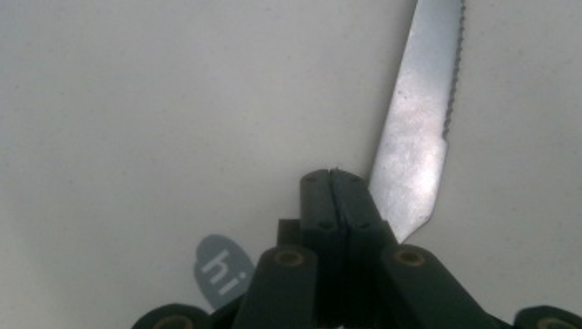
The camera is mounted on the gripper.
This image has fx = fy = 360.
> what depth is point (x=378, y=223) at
The camera is 77 millimetres from point (x=378, y=223).
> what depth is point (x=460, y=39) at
The camera is 109 millimetres from point (x=460, y=39).
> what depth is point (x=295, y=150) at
The camera is 112 millimetres from point (x=295, y=150).
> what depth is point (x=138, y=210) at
The camera is 115 millimetres from point (x=138, y=210).
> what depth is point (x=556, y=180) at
The camera is 106 millimetres from point (x=556, y=180).
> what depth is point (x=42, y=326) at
The camera is 116 millimetres from point (x=42, y=326).
